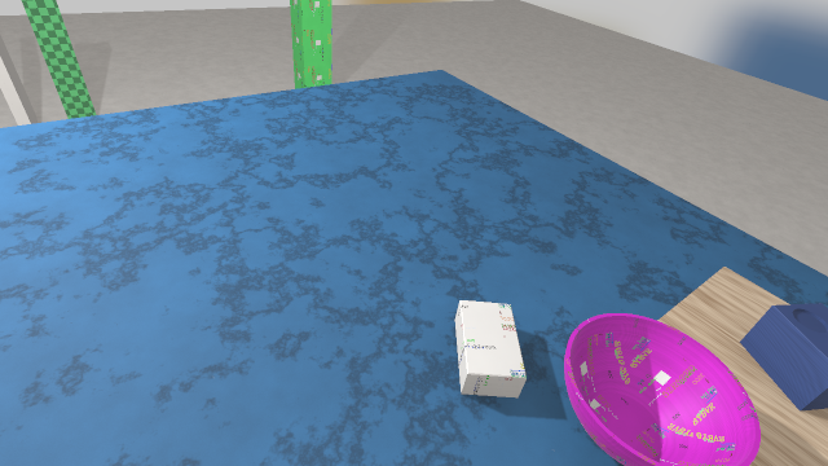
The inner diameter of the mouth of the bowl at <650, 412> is 120 millimetres.
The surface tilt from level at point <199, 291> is 0 degrees.
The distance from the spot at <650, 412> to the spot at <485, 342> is 140 millimetres.
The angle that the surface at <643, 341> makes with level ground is 66 degrees.
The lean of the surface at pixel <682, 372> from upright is 29 degrees.
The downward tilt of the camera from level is 38 degrees.
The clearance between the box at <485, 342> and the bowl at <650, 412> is 28 millimetres.
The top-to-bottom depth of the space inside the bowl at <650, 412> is 56 millimetres.
